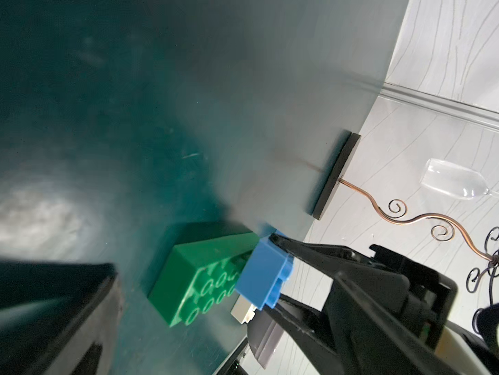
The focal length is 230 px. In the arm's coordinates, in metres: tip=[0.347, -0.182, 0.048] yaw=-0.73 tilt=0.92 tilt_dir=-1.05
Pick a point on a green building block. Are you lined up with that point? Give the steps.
Green building block: at (204, 266)
Going straight down, the gripper lands at: (166, 238)
Offset right in the image ≈ 0.006 m
Offset up in the image ≈ -0.015 m
Image right, in the arm's axes = (cos(yaw), sin(yaw)) = (cos(-0.73), sin(-0.73)) = (0.745, -0.667)
Image up, in the arm's axes = (-sin(yaw), cos(yaw)) = (0.667, 0.745)
Move = offset right × image right + offset up × image up = 0.006 × (0.745, -0.667) + (-0.015) × (0.667, 0.745) = (-0.006, -0.015) m
Target = tip + move = (0.347, -0.182) + (-0.006, -0.015) = (0.341, -0.197) m
Distance to move = √((-0.006)² + (-0.015)²) = 0.016 m
Lined up (within 0.02 m)? 0.016 < 0.02, so yes
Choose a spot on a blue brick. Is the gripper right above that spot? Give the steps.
Blue brick: at (268, 269)
Going straight down, the gripper lands at: (166, 238)
Offset right in the image ≈ 0.036 m
Offset up in the image ≈ -0.036 m
Image right, in the arm's axes = (cos(yaw), sin(yaw)) = (cos(-0.73), sin(-0.73)) = (0.745, -0.667)
Image up, in the arm's axes = (-sin(yaw), cos(yaw)) = (0.667, 0.745)
Move = offset right × image right + offset up × image up = 0.036 × (0.745, -0.667) + (-0.036) × (0.667, 0.745) = (0.003, -0.051) m
Target = tip + move = (0.347, -0.182) + (0.003, -0.051) = (0.350, -0.233) m
Distance to move = √(0.003² + (-0.051)²) = 0.051 m
Lined up (within 0.02 m)? 0.051 ≥ 0.02, so no
